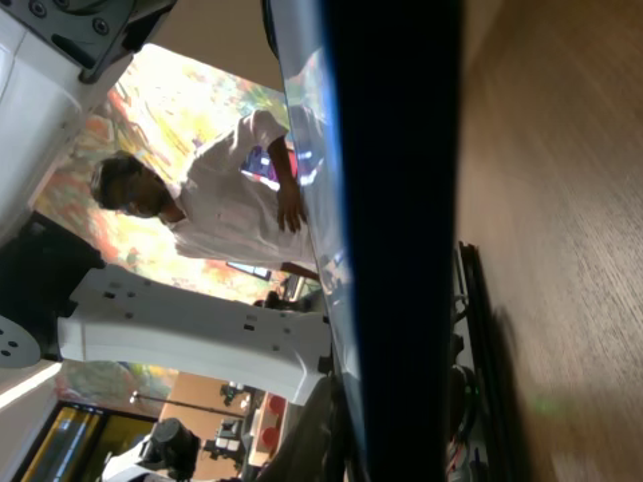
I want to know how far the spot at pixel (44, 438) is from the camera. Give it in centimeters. Around 442.3 centimeters.
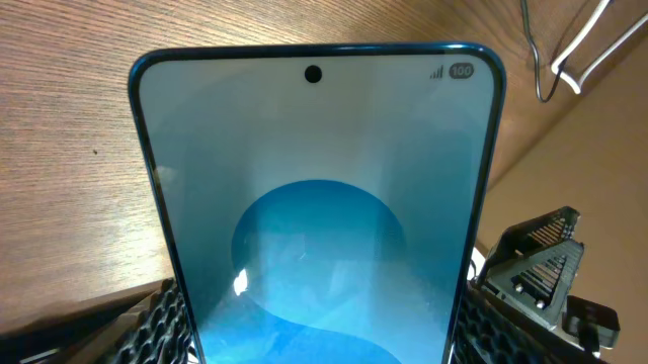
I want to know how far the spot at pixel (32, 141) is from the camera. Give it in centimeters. Around 15.2 centimeters.
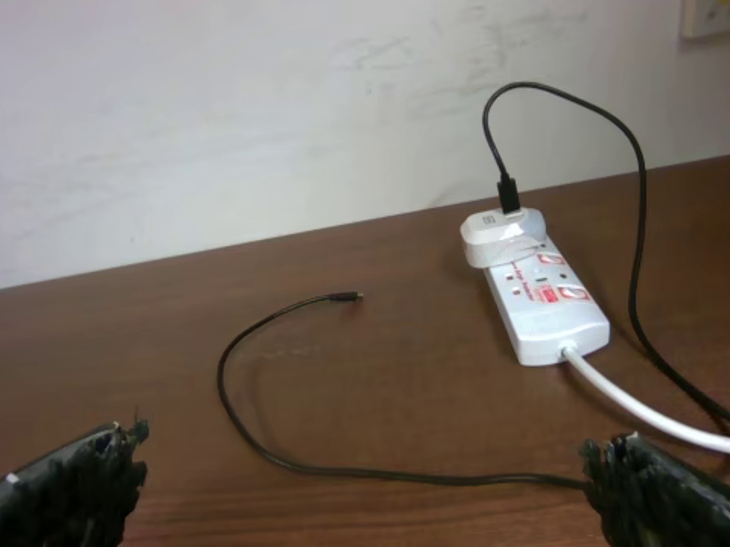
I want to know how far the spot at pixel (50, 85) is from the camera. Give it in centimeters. Around 56.7 centimeters.
